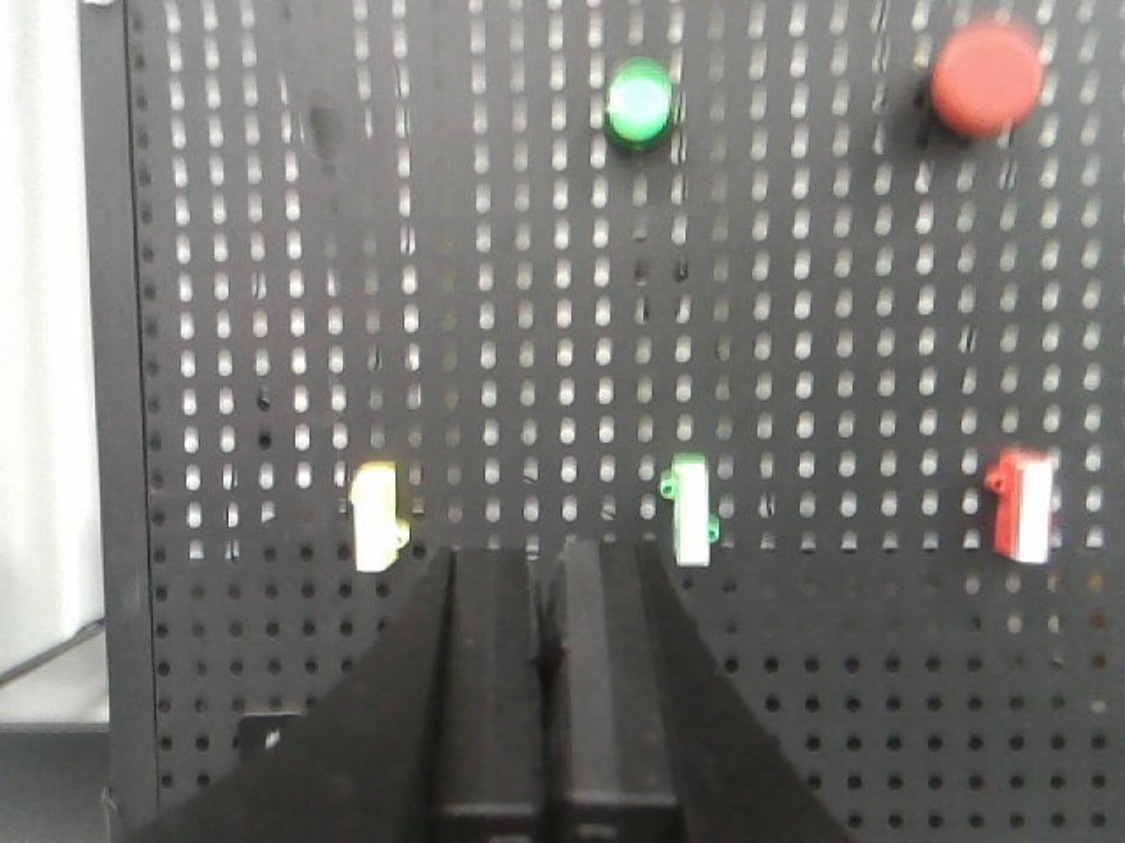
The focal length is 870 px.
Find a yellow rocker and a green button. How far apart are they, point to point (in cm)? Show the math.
Yellow rocker: at (373, 513), depth ≈ 34.6 cm
Green button: at (637, 104), depth ≈ 33.0 cm
Gap across the image ≈ 18.8 cm
Depth gap = 34.6 - 33.0 = 1.6 cm
Straight-line distance = √(gap across the image² + depth gap²) = √(18.8² + 1.6²) = 18.9 cm
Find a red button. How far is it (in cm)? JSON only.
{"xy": [985, 79], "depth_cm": 31.9}
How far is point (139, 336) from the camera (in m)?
0.368
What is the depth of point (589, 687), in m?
0.084
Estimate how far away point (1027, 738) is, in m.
0.347
